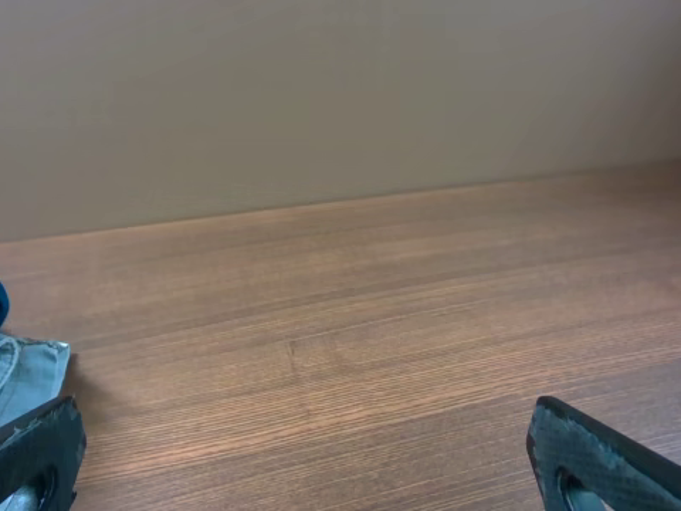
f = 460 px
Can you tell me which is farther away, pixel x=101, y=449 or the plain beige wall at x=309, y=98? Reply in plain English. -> My answer is the plain beige wall at x=309, y=98.
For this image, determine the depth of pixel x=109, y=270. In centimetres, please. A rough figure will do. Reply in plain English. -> Roughly 48 centimeters.
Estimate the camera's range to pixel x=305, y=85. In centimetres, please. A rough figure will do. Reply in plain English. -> Maybe 56 centimeters.
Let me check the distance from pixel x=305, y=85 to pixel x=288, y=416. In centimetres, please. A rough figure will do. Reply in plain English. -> I get 40 centimeters.
